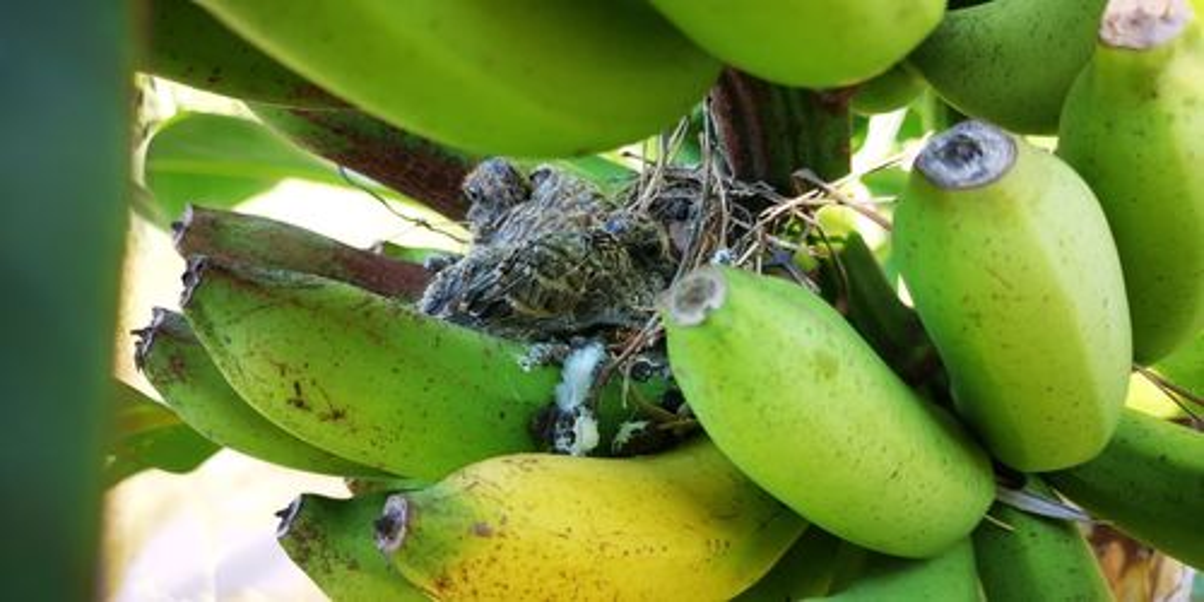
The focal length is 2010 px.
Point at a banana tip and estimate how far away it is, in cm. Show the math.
Position in the image: (966, 155)
Edge pixels: (916, 167), (1014, 145)
Apparent span = √((1014 − 916)² + (167 − 145)²) = 100 px
Actual span ≈ 2.1 cm
Distance from the camera = focal length × actual span ÷ apparent span = 2010 × 2.1 ÷ 100 = 42.2 cm
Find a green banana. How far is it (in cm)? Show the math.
Position in the image: (372, 372)
Edge pixels: (184, 309), (608, 439)
Apparent span = √((608 − 184)² + (439 − 309)²) = 443 px
Actual span ≈ 10.6 cm
Distance from the camera = focal length × actual span ÷ apparent span = 2010 × 10.6 ÷ 443 = 48.1 cm
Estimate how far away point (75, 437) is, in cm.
21.4
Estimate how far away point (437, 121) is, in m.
0.398
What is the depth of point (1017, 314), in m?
0.424
